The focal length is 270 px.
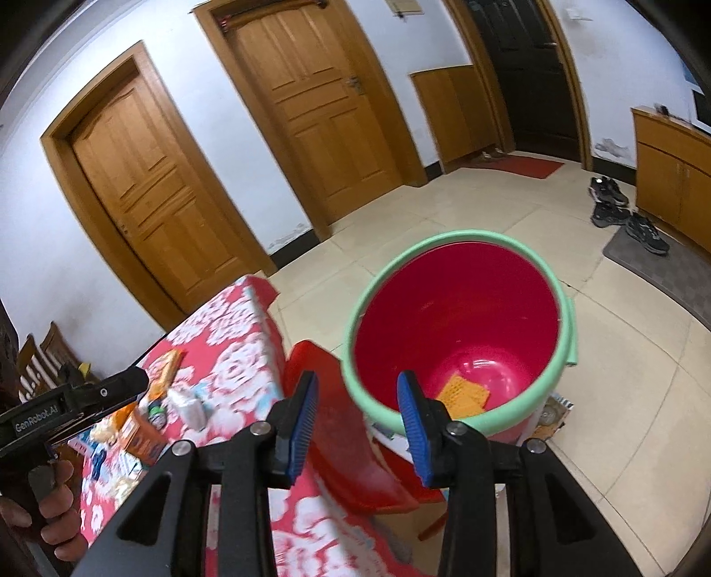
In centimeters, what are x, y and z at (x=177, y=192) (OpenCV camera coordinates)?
(-124.1, -80.6, 146.7)

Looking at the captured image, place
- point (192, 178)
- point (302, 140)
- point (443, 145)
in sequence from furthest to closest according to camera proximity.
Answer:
point (443, 145)
point (302, 140)
point (192, 178)

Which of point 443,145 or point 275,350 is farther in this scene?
point 443,145

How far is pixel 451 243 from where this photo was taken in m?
0.324

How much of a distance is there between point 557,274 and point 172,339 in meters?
1.233

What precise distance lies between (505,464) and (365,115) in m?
2.240

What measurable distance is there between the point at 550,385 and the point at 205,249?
208.5cm

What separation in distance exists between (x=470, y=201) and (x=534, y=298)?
1476 millimetres

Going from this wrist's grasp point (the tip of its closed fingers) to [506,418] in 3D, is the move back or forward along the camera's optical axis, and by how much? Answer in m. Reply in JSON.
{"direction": "forward", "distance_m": 0.038}

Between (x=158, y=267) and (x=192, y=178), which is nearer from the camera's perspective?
(x=192, y=178)

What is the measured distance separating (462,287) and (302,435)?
33.3 centimetres

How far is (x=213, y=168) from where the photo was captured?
133.2cm

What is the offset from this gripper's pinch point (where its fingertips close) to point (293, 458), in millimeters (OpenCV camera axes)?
(-19, 7, -60)

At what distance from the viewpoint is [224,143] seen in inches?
50.51

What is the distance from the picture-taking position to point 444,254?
337 mm

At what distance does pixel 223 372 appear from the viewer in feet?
0.999

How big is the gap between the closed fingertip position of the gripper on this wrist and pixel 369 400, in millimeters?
108

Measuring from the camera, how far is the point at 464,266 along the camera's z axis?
33.7 centimetres

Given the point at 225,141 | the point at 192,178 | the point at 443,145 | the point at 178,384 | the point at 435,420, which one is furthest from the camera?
the point at 443,145

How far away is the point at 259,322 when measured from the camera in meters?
0.361

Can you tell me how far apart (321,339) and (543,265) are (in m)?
0.995

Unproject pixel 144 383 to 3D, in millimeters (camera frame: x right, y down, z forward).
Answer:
(-147, 52, 142)

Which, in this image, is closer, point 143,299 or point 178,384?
point 178,384

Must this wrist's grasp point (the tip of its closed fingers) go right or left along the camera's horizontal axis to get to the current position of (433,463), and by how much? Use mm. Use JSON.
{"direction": "right", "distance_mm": 21}

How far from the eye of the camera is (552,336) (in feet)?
0.788

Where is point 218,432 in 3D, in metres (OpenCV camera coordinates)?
(-0.141, 0.127, 0.233)

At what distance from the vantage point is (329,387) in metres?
0.392
